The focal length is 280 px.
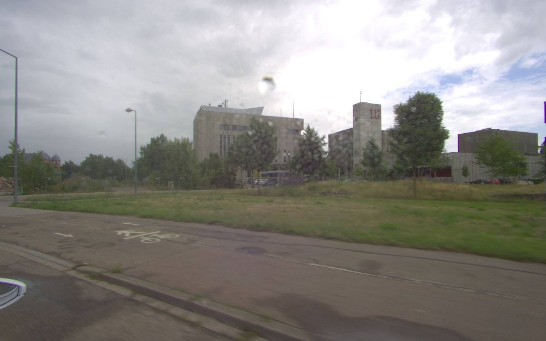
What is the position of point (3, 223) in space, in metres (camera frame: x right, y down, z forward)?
(-8.88, 1.50, 9.19)

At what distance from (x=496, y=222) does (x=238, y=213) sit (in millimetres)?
8474

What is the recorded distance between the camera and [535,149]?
51.3 meters

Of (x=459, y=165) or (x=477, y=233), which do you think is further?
(x=459, y=165)

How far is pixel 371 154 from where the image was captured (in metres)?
43.6

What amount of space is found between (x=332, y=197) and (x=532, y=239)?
48.1 feet

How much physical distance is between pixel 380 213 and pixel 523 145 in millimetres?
45925

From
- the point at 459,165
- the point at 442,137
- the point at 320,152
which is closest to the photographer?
the point at 442,137

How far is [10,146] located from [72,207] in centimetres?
3051

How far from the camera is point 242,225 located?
802 cm

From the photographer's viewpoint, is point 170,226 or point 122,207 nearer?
point 170,226

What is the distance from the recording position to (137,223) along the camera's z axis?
29.5 ft

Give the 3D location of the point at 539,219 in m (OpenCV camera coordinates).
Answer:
(9.23, 1.47, 9.70)

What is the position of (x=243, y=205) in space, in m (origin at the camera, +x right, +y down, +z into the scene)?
(-1.56, 1.51, 14.82)

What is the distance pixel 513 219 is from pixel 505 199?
791 cm

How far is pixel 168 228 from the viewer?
8.06 meters

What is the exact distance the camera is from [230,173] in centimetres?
4740

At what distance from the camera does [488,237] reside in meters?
6.39

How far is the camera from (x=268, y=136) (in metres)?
24.9

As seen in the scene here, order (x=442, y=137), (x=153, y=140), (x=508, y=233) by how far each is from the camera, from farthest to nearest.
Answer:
(x=153, y=140)
(x=442, y=137)
(x=508, y=233)

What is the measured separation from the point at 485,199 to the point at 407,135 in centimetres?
572

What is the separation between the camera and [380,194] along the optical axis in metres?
20.7

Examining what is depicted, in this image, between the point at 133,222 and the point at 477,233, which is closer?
the point at 477,233
